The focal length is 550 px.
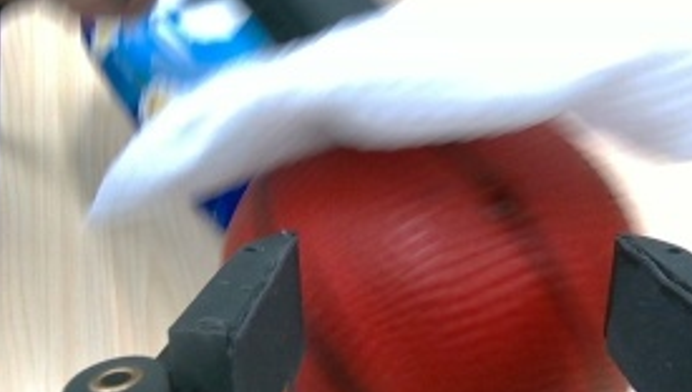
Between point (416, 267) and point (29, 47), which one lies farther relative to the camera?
point (29, 47)

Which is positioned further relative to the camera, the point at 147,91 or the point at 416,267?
the point at 147,91

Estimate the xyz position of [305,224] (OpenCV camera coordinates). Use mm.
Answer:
(-9, 7, 125)

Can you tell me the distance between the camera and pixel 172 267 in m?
0.262

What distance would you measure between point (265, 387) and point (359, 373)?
44mm

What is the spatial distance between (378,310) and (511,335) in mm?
28

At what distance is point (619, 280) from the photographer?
3.39 inches

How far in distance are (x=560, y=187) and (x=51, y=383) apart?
209 millimetres

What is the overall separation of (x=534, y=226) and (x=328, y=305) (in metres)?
0.048

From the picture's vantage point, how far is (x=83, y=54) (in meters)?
0.408

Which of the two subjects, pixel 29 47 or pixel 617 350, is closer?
pixel 617 350

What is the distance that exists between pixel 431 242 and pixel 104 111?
0.982ft

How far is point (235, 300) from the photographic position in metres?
0.073

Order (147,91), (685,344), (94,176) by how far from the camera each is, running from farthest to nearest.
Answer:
(94,176) > (147,91) > (685,344)

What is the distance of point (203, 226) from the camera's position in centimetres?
27.9

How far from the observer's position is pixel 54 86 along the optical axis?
381 millimetres

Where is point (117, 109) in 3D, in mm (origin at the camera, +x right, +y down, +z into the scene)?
(-139, -53, 358)

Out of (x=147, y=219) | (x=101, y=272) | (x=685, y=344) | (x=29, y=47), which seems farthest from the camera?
(x=29, y=47)

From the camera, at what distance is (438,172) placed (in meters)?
0.117

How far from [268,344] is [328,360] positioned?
1.75 inches

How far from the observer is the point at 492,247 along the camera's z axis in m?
0.111

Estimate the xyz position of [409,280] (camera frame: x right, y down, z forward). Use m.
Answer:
(0.013, 0.017, 0.112)

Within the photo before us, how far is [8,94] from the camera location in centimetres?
37.9
